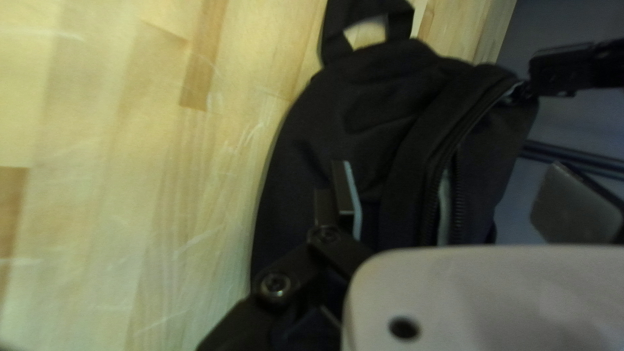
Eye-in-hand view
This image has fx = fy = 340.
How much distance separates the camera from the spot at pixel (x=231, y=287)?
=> About 25.0 centimeters.
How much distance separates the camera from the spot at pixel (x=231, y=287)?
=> About 25.0 centimeters.
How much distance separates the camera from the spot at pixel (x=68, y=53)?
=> About 13.4 centimeters.
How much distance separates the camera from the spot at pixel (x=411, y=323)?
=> About 6.5 centimeters.
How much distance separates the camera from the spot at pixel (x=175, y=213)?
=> About 19.4 centimeters.
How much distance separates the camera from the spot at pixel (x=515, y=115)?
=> About 28.7 centimeters.
